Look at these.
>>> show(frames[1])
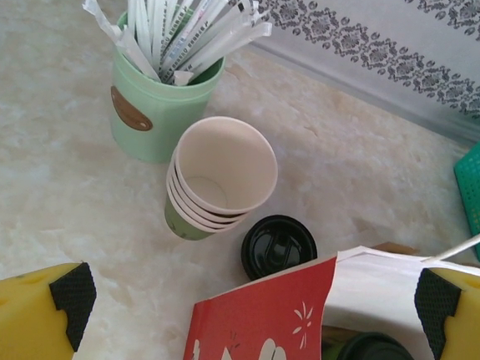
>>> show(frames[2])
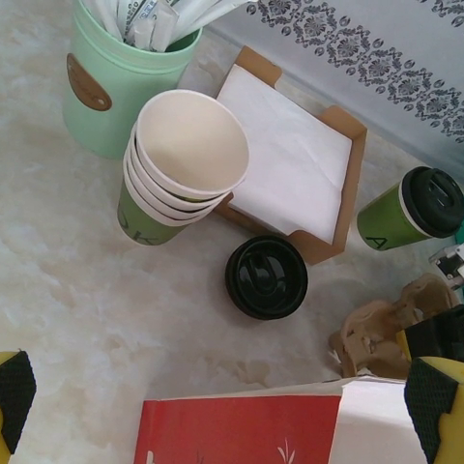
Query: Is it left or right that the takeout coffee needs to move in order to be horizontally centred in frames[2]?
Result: left
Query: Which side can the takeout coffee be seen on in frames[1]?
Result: right
